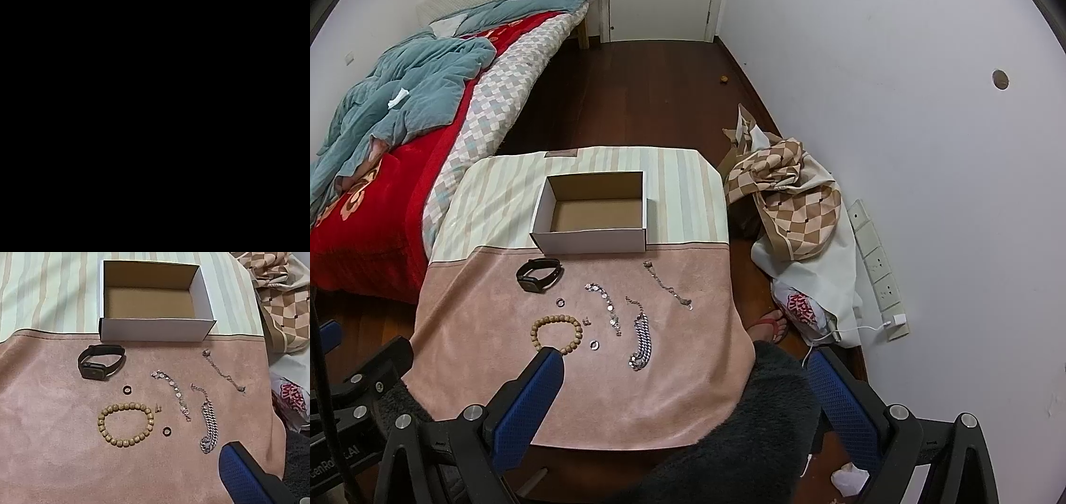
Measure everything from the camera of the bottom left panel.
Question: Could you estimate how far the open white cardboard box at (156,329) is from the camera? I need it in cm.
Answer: about 44.8 cm

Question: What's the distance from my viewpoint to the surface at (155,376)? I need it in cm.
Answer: about 46.3 cm

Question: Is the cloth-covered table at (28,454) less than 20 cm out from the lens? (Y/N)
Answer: N

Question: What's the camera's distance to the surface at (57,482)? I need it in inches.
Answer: about 14.6 in

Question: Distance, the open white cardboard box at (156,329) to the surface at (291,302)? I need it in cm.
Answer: about 68.7 cm

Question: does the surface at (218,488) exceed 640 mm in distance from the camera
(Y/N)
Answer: N

